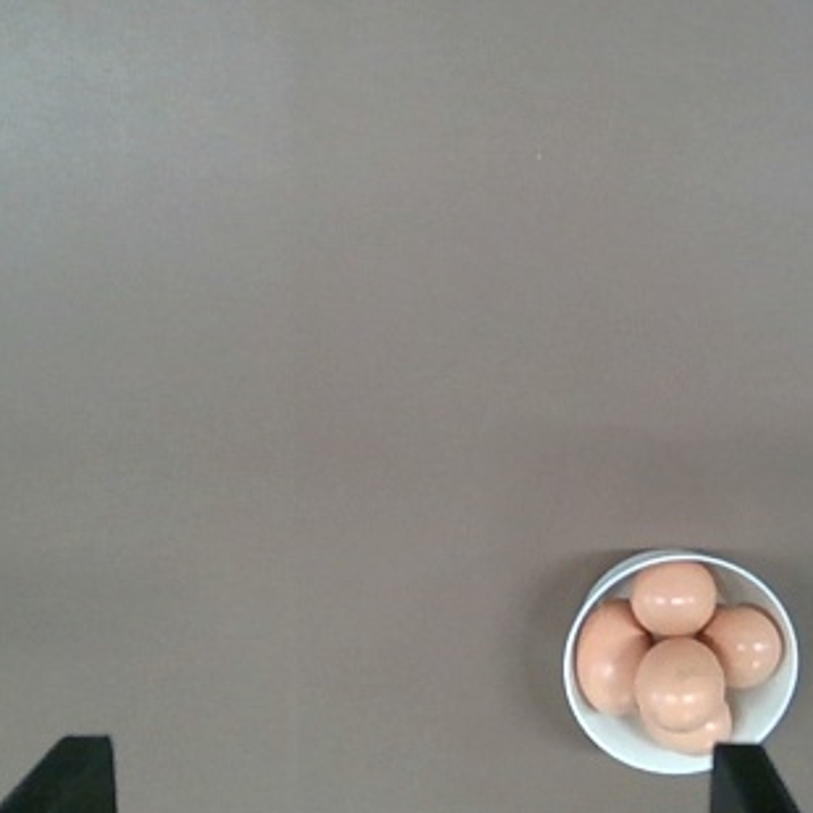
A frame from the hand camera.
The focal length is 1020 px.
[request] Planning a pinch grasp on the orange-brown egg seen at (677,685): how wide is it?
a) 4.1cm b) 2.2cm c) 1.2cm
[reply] a) 4.1cm
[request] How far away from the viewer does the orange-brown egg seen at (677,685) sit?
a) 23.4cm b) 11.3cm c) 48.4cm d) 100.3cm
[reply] c) 48.4cm
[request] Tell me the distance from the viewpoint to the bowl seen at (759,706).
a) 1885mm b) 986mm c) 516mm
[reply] c) 516mm
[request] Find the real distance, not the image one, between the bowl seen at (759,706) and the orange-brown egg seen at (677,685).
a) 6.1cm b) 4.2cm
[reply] a) 6.1cm
